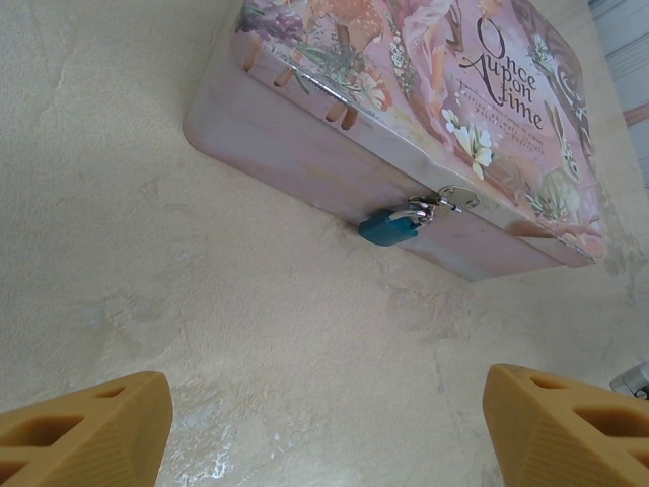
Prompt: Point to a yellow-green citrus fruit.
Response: I can't find the yellow-green citrus fruit in this picture.

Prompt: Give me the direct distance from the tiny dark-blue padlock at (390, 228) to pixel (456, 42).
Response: It's about 10.5 cm.

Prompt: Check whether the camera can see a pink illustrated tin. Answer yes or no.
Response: Yes.

